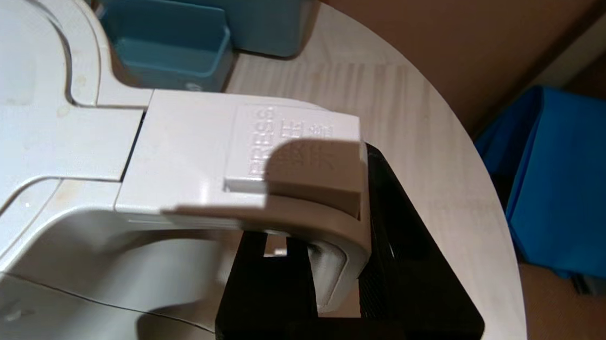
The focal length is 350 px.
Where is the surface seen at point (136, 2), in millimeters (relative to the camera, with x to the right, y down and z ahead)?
(-138, -138, 283)

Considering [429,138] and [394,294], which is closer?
[394,294]

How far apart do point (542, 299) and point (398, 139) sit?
0.42 metres

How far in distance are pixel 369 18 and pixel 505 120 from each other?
271 millimetres

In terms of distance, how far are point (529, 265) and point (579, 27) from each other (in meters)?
0.35

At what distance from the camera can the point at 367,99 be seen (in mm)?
304

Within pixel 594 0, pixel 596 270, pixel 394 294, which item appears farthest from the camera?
pixel 596 270

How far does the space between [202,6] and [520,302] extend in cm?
31.6

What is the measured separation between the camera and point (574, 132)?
0.47m

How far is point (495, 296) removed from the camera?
229 millimetres

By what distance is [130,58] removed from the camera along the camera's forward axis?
1.052ft

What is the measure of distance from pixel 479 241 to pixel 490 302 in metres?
0.04

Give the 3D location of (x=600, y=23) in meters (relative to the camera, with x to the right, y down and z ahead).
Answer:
(0.368, -0.181, 0.425)

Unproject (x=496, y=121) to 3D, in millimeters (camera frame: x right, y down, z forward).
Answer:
(312, -79, 561)

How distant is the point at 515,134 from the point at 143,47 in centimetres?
50.9

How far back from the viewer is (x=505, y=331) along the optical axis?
22.0 centimetres

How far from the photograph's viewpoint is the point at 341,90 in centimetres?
30.8

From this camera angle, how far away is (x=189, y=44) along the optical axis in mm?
317

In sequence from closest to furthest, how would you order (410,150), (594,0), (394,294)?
(394,294) < (410,150) < (594,0)

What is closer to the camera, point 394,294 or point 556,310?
point 394,294

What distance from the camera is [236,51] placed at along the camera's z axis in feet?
1.08

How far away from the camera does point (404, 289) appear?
0.242 ft
